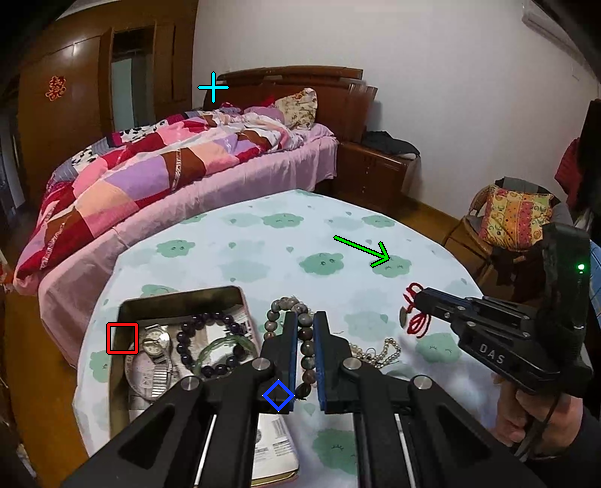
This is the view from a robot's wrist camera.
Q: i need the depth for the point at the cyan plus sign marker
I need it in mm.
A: 2059 millimeters
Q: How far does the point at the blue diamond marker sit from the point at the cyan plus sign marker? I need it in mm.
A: 3084 millimeters
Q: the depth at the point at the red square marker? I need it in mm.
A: 180 millimeters
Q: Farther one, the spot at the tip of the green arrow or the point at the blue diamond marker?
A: the spot at the tip of the green arrow
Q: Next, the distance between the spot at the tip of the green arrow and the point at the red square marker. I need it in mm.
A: 381 millimeters
